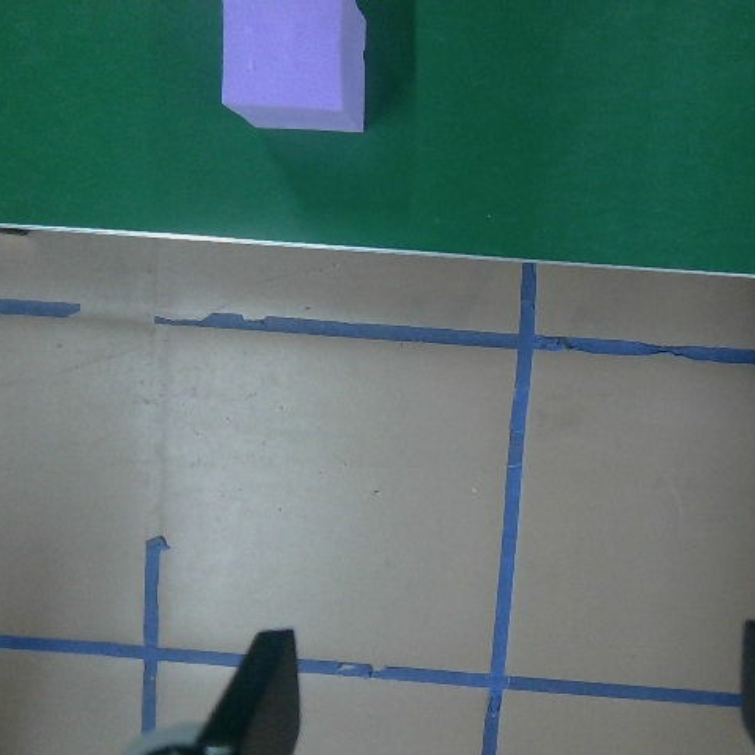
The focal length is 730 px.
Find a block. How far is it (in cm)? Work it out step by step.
Location: (296, 62)
Edge pixels: (222, 66), (364, 66)
Size in the image = 364 − 222 = 142 px
Real size ≈ 7.3 cm
Depth = focal length × real size ÷ size in the image = 730 × 7.3 ÷ 142 = 37.5 cm
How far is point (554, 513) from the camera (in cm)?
50.6
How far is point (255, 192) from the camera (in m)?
0.410
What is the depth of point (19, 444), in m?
0.512
